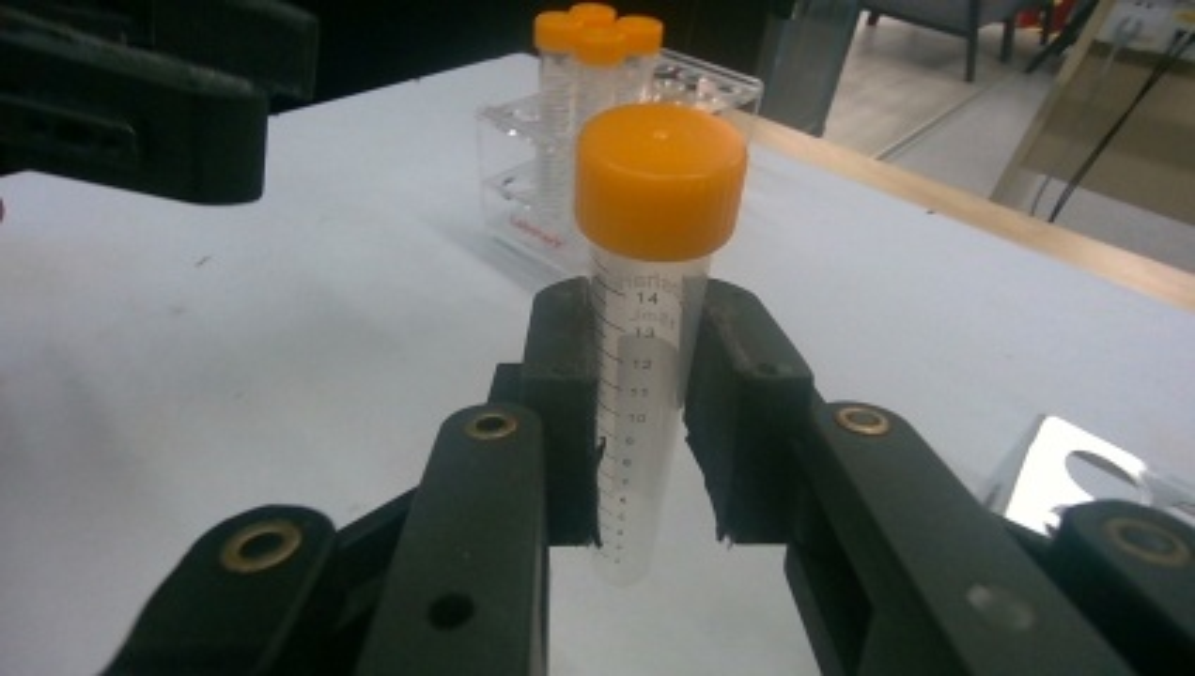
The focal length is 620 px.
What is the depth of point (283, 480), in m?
0.223
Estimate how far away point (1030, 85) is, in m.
2.923
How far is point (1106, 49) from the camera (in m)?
1.159
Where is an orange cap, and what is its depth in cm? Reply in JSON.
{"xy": [663, 184], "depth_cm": 6.1}
